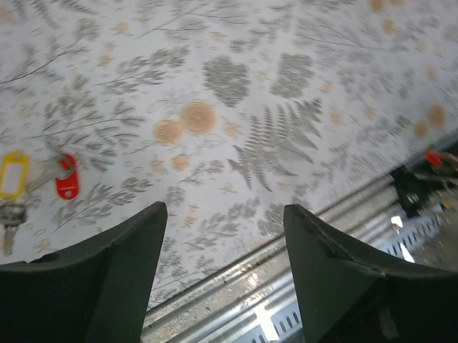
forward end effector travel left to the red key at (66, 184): 4 in.
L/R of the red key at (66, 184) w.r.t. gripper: Left.
